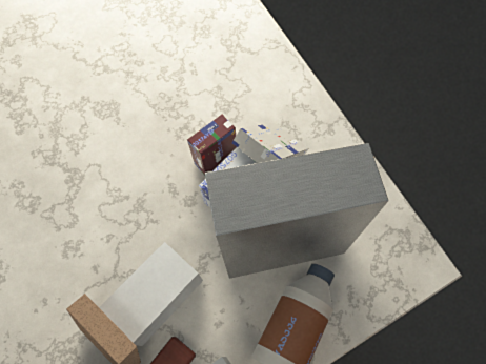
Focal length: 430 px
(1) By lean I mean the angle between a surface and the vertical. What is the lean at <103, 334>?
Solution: roughly 76°
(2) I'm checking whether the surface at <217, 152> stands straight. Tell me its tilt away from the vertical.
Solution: roughly 0°
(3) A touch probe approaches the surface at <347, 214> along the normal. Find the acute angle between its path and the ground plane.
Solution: roughly 0°
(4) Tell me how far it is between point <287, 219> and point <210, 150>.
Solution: roughly 21 centimeters
